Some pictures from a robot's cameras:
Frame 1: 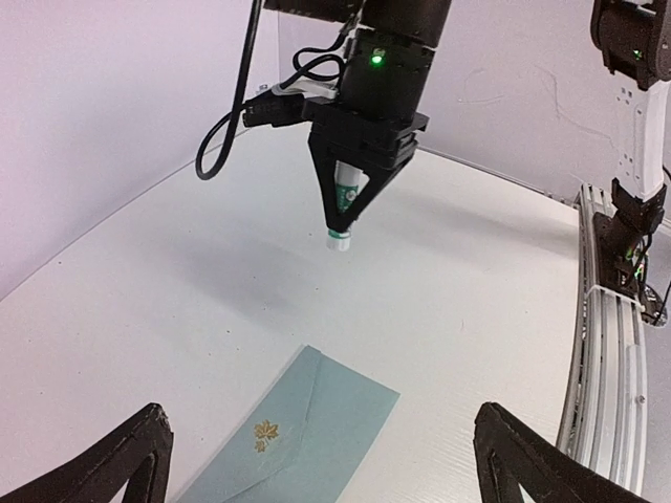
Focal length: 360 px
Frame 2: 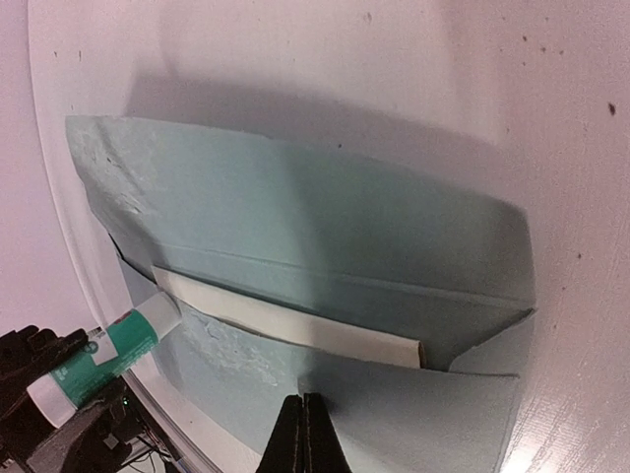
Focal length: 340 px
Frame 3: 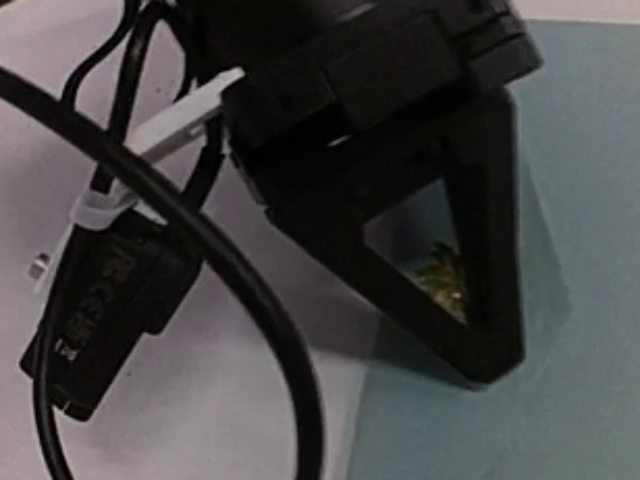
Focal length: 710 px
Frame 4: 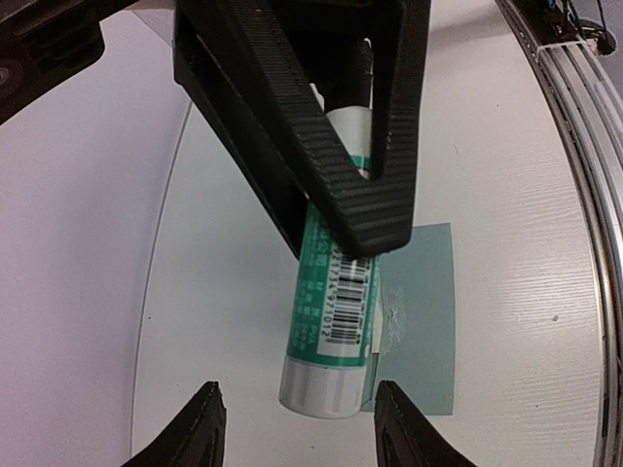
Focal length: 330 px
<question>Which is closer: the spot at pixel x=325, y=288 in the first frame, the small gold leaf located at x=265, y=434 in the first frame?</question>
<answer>The small gold leaf located at x=265, y=434 in the first frame.</answer>
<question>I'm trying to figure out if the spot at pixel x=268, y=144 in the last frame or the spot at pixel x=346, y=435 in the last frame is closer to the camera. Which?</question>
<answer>The spot at pixel x=268, y=144 in the last frame.</answer>
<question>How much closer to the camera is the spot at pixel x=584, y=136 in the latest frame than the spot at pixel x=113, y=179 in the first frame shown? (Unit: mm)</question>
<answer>245 mm.</answer>
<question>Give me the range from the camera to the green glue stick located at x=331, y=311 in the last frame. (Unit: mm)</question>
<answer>About 68 mm.</answer>
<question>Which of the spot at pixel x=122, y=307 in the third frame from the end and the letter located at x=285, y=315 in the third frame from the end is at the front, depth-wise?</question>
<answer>The letter located at x=285, y=315 in the third frame from the end.</answer>
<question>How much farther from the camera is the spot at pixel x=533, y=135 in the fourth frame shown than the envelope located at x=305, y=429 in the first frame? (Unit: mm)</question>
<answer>46 mm.</answer>
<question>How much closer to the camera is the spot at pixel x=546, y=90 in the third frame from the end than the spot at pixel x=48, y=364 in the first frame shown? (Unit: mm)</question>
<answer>292 mm.</answer>
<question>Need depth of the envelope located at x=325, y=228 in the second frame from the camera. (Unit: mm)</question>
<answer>About 67 mm.</answer>
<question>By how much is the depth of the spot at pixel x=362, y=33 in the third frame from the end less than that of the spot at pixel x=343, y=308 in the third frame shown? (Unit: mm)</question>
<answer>185 mm.</answer>
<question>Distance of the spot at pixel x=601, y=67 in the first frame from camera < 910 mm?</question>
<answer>Yes.</answer>
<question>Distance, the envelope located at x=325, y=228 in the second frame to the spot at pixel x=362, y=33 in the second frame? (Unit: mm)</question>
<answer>About 37 mm.</answer>
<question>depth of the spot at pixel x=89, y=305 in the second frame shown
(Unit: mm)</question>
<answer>About 526 mm.</answer>
